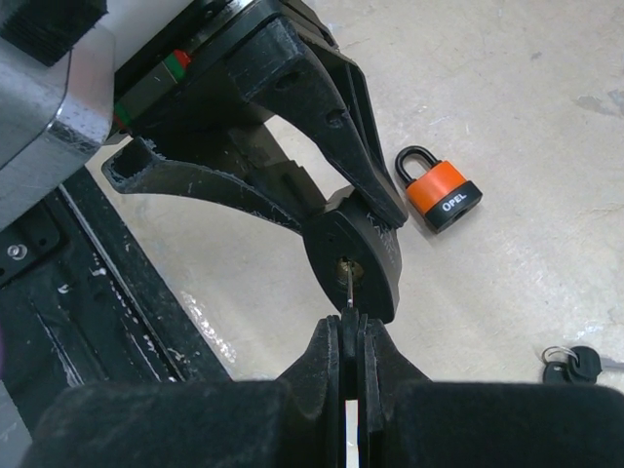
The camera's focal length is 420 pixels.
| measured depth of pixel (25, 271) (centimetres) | 38 |
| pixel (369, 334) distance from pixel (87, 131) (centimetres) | 8 |
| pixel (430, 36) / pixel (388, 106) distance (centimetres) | 8 |
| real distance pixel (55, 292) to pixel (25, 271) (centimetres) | 3 |
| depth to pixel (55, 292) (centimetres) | 37 |
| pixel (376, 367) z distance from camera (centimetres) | 9 |
